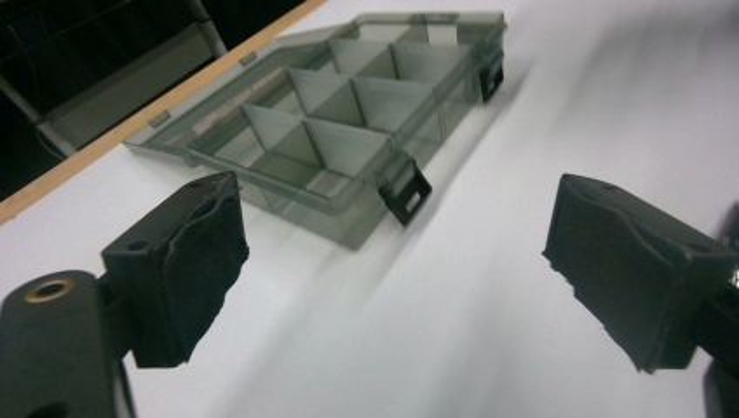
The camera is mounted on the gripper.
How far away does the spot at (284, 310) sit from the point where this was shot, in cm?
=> around 18.6 centimeters
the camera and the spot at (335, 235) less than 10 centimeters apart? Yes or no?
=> no
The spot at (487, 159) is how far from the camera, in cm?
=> around 22.7 centimeters
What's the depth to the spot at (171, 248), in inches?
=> around 2.7 inches
